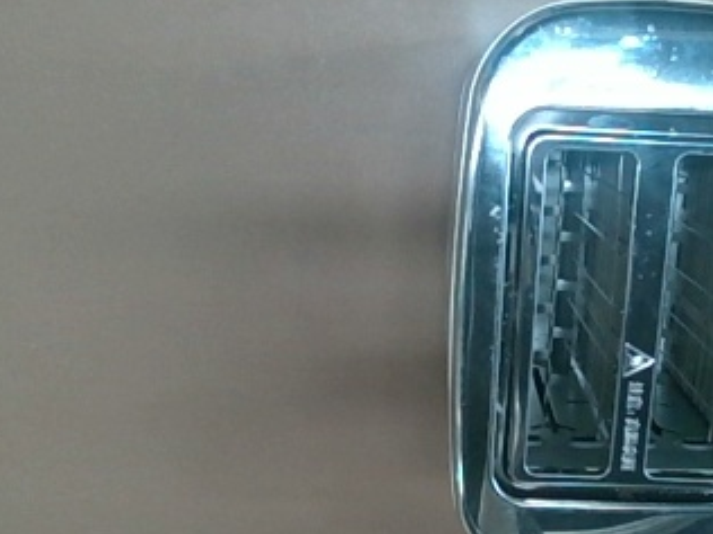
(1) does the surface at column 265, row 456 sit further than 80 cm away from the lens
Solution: No.
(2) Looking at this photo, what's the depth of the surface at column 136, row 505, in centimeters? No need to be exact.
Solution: 59 cm.
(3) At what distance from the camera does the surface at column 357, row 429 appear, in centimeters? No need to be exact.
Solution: 56 cm.
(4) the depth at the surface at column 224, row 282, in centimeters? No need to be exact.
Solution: 55 cm.
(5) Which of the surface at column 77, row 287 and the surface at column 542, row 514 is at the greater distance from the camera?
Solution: The surface at column 77, row 287.
